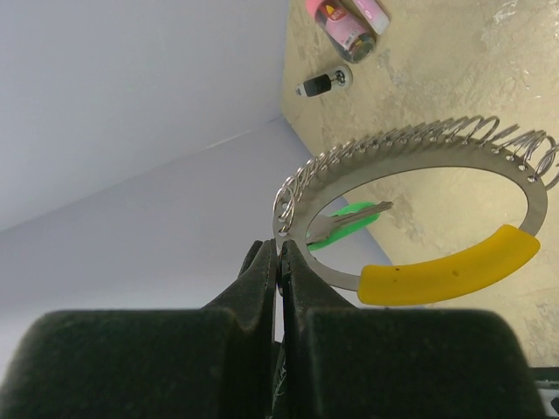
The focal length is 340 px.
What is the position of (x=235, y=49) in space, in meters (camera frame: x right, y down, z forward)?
(-0.096, -0.316, 0.654)

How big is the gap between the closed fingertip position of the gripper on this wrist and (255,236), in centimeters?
61.6

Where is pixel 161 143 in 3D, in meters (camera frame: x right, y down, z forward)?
(-0.276, -0.157, 0.760)

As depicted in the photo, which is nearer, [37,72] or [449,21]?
[449,21]

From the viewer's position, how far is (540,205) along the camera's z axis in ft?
0.510

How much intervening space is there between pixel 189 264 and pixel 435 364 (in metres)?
0.732

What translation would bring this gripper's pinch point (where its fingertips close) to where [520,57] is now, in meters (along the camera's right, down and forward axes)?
(0.223, -0.164, 0.170)

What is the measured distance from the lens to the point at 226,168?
32.78 inches

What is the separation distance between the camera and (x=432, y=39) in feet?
1.287

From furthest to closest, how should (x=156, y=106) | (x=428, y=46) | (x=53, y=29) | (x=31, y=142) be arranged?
(x=156, y=106) > (x=31, y=142) > (x=53, y=29) > (x=428, y=46)

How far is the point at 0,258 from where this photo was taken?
0.695 meters

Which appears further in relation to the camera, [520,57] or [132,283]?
[132,283]

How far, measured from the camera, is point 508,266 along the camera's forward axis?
143mm

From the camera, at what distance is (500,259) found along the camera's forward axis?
14.3cm

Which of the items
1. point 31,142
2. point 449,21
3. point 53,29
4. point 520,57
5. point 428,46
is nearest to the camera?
point 520,57

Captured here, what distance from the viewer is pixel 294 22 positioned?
62.8cm

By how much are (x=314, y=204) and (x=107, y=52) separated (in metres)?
0.538

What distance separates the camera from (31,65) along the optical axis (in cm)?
49.0

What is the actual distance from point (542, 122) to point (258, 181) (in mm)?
586

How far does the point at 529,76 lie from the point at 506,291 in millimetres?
294

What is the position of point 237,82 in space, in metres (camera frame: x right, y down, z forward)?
(-0.102, -0.280, 0.727)

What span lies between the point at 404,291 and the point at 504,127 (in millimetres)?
320

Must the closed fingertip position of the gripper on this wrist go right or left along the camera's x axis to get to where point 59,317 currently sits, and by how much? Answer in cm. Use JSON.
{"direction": "left", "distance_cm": 2.2}

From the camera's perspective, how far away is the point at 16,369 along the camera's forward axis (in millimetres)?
32

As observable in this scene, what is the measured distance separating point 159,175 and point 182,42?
0.329 metres

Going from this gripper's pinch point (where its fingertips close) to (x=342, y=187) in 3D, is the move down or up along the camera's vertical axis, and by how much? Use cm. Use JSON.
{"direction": "up", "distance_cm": 2.8}

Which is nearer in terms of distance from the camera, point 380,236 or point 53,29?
point 53,29
